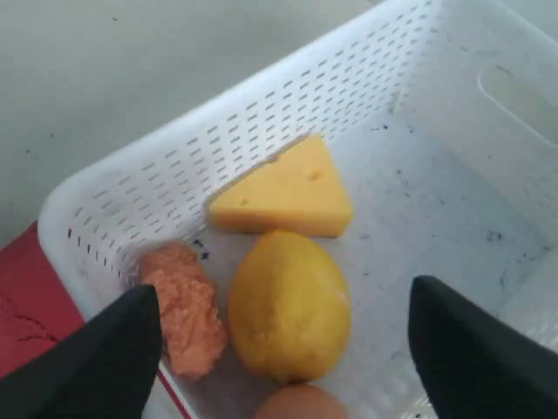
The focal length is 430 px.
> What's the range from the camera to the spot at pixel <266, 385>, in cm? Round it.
20
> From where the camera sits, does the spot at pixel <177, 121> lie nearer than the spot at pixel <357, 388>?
Yes
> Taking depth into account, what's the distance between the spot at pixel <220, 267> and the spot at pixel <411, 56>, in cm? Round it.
15
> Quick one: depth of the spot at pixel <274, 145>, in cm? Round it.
21
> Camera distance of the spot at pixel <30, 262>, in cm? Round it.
21
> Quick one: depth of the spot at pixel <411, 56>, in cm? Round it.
24
